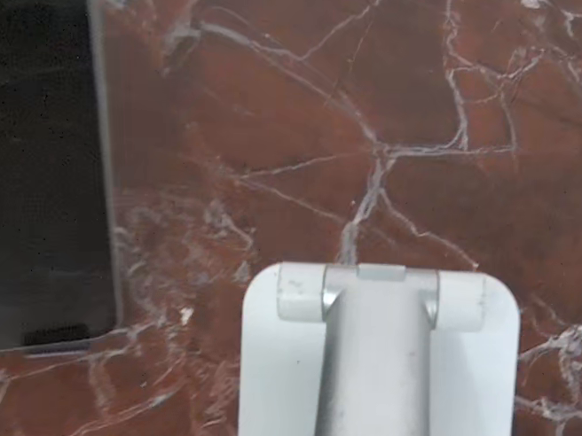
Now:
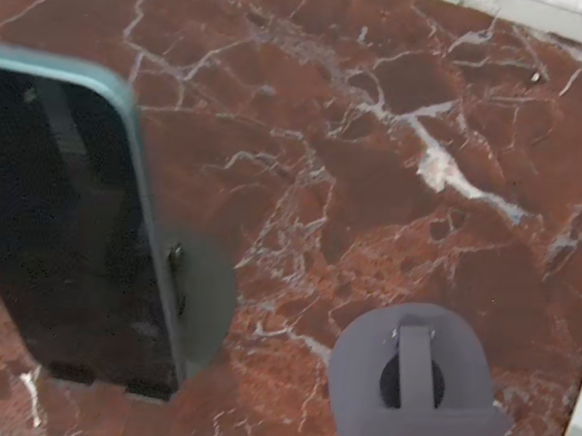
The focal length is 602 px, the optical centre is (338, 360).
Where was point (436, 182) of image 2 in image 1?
out of view
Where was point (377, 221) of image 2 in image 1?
out of view
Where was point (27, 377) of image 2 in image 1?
out of view
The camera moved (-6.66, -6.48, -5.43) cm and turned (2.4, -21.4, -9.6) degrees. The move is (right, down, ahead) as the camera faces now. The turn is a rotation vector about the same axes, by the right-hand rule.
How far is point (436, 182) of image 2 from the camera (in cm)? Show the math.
Same point in image 1: out of view, so can't triangulate
Estimated depth: about 33.4 cm
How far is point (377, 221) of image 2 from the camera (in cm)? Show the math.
Same point in image 1: out of view, so can't triangulate
Estimated depth: about 32.8 cm
